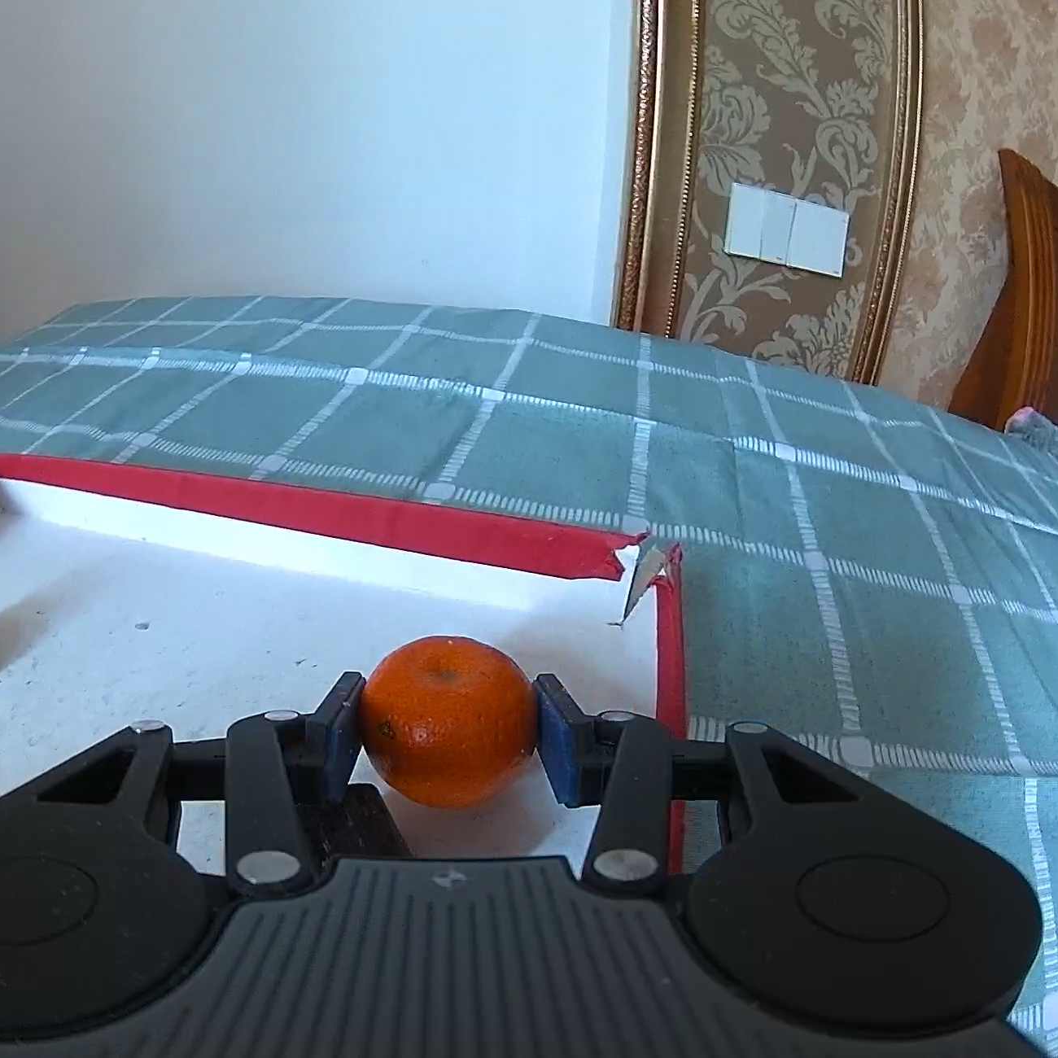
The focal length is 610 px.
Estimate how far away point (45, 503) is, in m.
0.243
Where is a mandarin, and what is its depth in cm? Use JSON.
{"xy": [447, 706], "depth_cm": 11.7}
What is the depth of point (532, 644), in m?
0.198
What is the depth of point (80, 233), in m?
0.661
